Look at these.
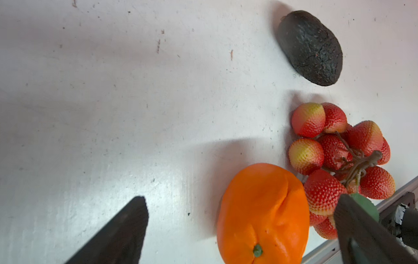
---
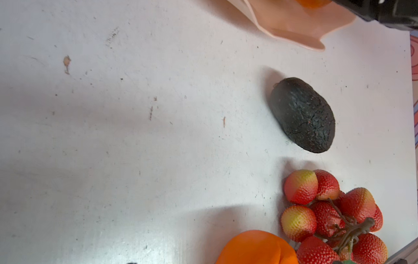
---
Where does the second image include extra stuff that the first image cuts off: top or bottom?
top
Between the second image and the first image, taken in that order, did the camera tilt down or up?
down
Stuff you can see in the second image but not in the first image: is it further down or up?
up
